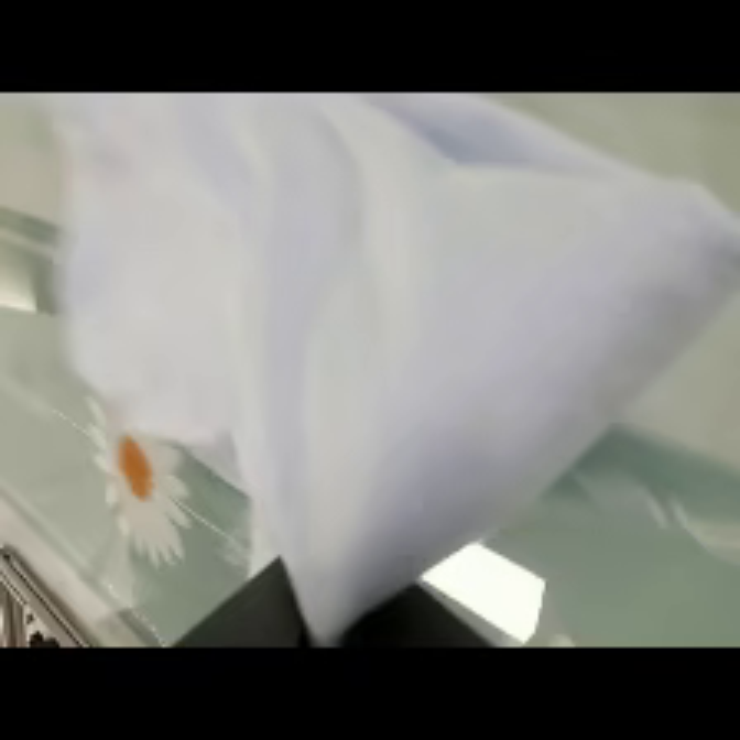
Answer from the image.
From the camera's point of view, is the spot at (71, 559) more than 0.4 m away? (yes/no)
Yes.
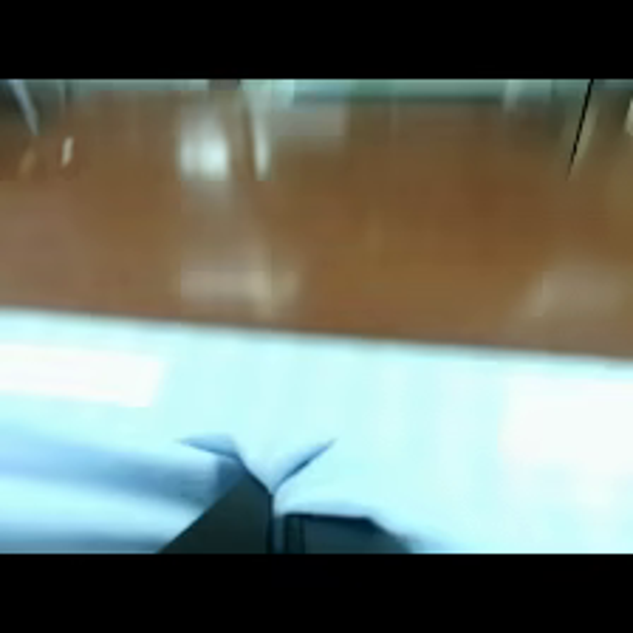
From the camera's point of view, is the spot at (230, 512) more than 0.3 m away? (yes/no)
No.
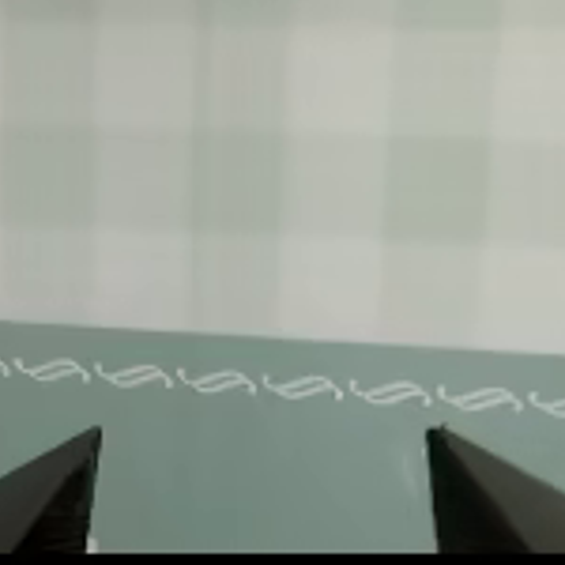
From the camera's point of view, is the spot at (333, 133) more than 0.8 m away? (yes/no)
No.
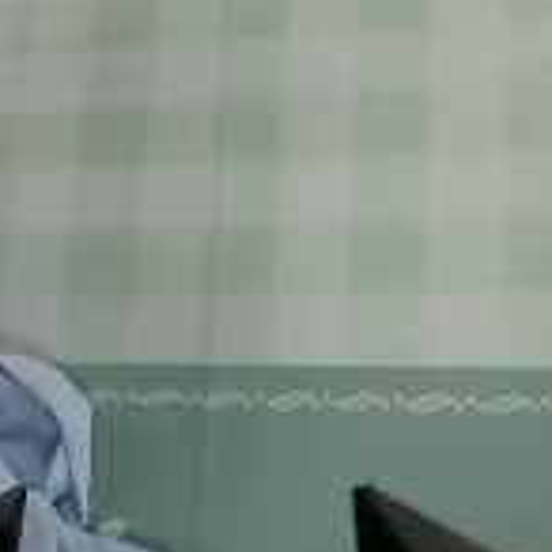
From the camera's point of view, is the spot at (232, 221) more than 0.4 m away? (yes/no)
Yes.
